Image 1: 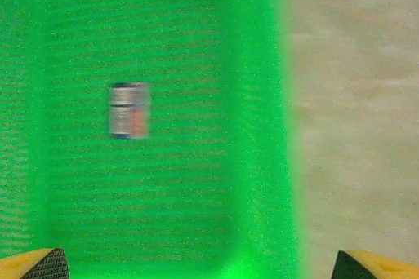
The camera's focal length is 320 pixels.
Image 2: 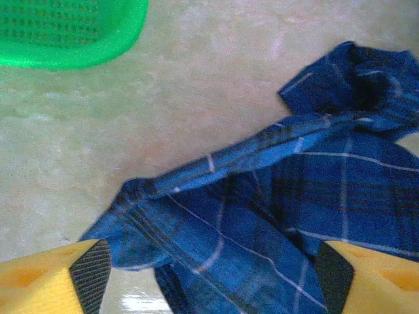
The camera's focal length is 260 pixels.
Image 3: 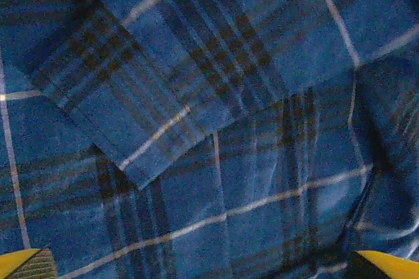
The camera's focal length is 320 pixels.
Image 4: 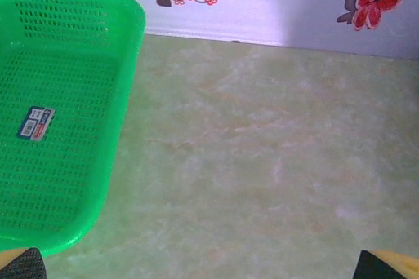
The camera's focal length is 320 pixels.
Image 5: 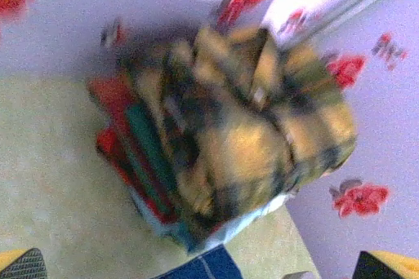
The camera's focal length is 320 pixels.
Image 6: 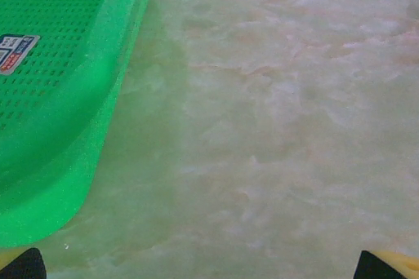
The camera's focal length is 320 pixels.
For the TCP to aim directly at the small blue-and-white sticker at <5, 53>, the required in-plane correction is 160 millimeters to the left and 11 millimeters up.
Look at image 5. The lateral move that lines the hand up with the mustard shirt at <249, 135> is 51 millimeters to the right.
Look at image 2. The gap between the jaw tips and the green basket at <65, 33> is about 281 millimeters.
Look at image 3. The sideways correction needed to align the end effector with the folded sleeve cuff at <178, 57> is 13 millimeters to the left.
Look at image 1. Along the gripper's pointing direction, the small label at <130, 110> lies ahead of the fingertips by 218 millimeters.
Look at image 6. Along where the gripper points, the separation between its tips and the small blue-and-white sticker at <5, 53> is 193 millimeters.
